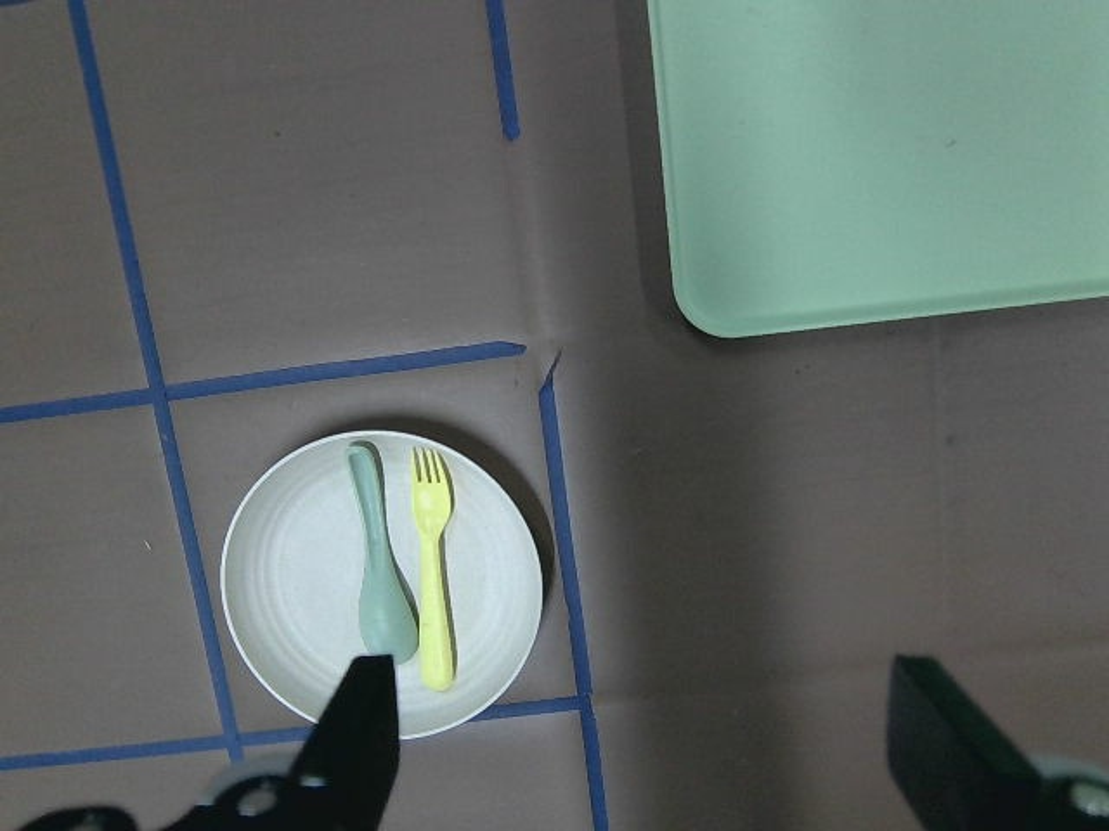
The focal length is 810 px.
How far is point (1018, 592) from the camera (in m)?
0.523
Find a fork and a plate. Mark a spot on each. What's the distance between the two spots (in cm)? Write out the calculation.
Fork: at (434, 502), depth ≈ 50.7 cm
Plate: at (295, 546), depth ≈ 52.4 cm
Gap across the image ≈ 9.7 cm
Depth gap = 52.4 − 50.7 = 1.7 cm
Straight-line distance = √(gap across the image² + depth gap²) = √(9.7² + 1.7²) = 9.8 cm
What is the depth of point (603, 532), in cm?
52.1
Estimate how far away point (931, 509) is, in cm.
51.4
